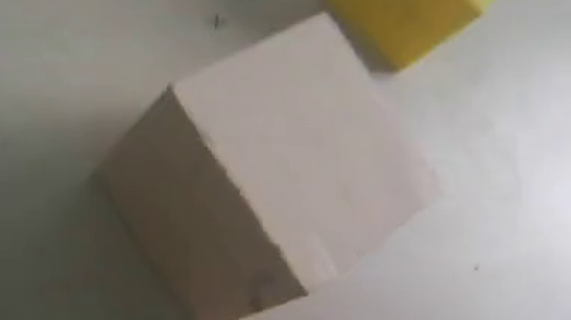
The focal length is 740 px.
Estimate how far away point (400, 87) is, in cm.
38.1
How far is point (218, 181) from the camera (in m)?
0.207
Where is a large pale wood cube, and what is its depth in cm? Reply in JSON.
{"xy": [269, 170], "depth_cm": 20.6}
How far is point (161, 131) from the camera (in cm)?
22.1
